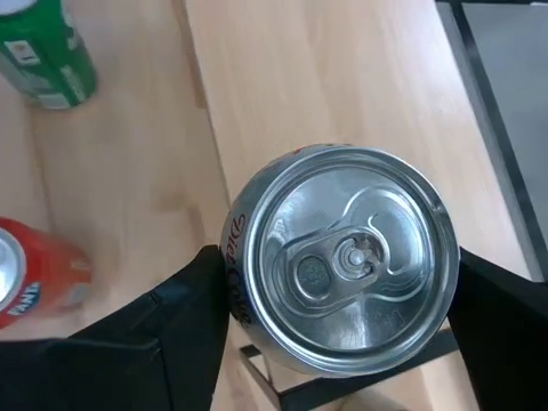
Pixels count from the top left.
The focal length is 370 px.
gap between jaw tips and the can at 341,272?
roughly 1.8 centimeters
